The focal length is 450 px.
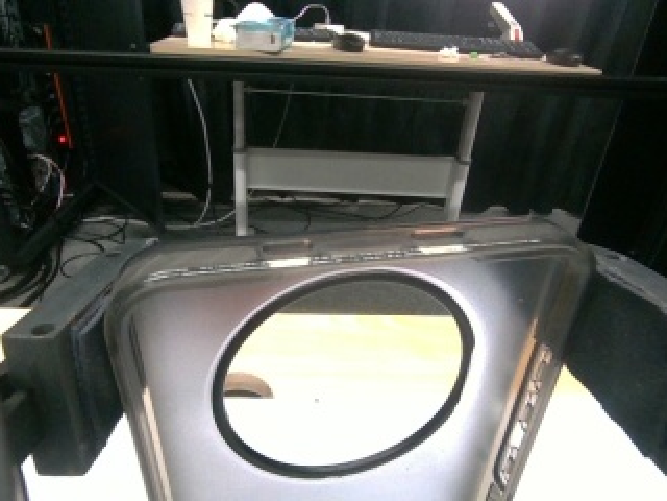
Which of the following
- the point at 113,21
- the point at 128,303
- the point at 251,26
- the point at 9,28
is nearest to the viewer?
the point at 128,303

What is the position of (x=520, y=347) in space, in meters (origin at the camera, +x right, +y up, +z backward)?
(0.035, -0.018, -0.086)

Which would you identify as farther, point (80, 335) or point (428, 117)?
point (428, 117)

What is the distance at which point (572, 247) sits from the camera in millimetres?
79

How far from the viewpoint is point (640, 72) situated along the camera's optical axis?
2.977ft

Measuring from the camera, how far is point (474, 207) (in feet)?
6.747

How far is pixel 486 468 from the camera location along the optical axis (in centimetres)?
9.7

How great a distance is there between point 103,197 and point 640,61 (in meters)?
1.809

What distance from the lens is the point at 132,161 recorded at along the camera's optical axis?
4.949 ft

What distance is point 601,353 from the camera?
88 mm

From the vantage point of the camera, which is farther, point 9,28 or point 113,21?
point 9,28

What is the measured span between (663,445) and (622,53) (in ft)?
6.783

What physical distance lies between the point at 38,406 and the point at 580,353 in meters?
0.099

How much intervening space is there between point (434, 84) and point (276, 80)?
303 millimetres

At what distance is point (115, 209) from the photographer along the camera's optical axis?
1.811 meters

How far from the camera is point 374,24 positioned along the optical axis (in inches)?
59.79

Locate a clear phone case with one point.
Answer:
[347,366]

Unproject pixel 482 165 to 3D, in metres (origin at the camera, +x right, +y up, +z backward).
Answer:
(0.638, 0.363, -1.967)
